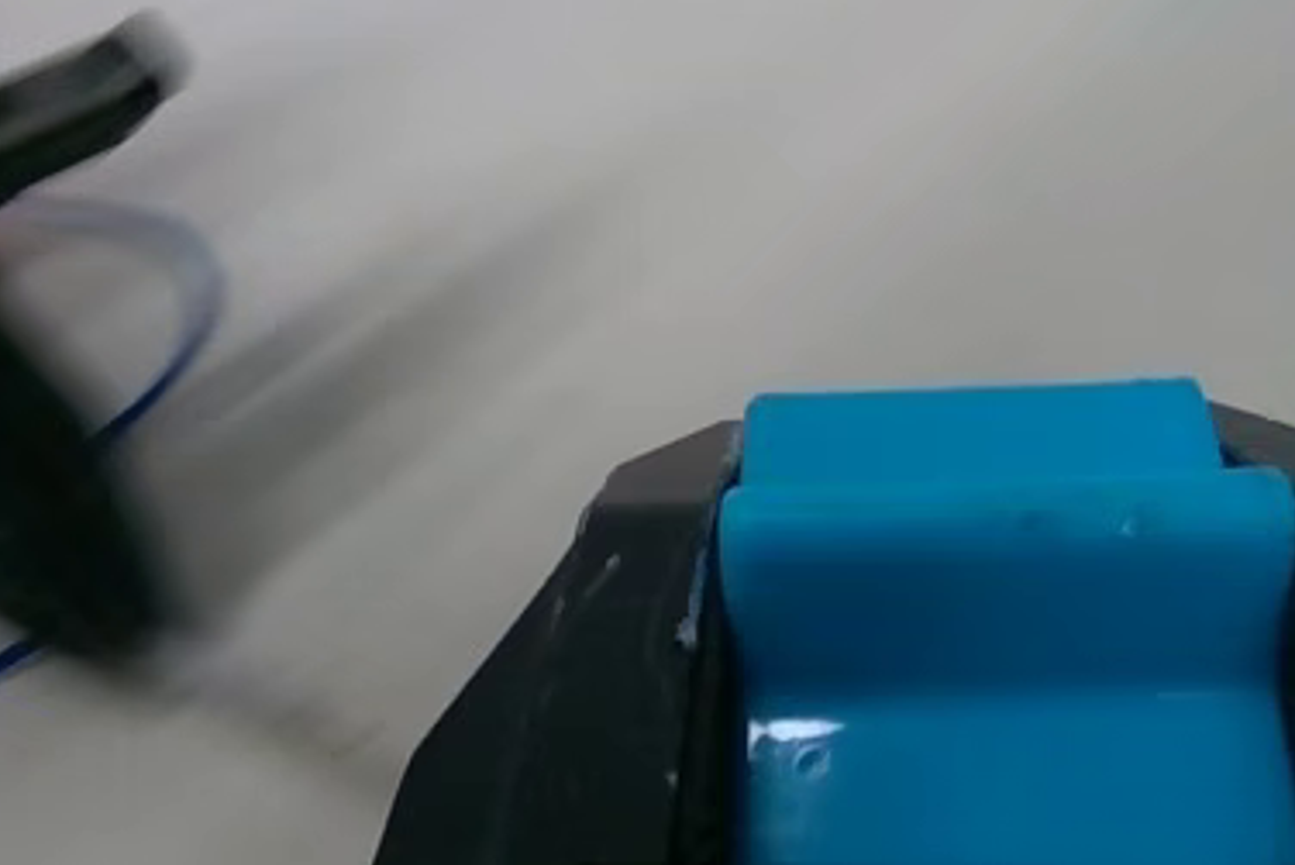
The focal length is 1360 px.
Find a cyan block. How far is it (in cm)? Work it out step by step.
Pixel: (1007, 653)
Opposite edges: (738, 672), (1282, 650)
Apparent size = √((1282 - 738)² + (672 - 650)²) = 544 px
True size ≈ 2.9 cm
Distance from the camera = focal length × true size / apparent size = 1360 × 2.9 / 544 = 7.2 cm
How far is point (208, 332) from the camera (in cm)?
27.7
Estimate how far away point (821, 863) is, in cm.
6.8
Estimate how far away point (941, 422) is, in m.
0.081
